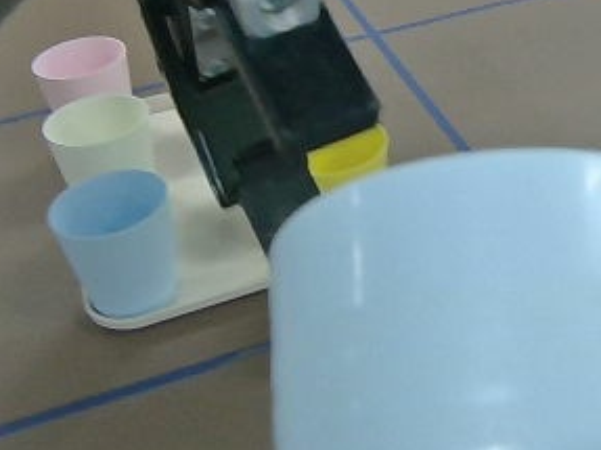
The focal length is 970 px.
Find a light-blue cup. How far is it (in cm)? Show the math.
Location: (109, 222)
Endpoints: (103, 175), (127, 317)
Size in pixels = √((127 − 103)² + (317 − 175)²) = 144 px
Actual size ≈ 9.9 cm
Distance from the camera = focal length × actual size / size in pixels = 970 × 9.9 / 144 = 66.7 cm
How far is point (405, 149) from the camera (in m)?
0.822
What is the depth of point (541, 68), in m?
0.923
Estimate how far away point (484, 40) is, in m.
0.983
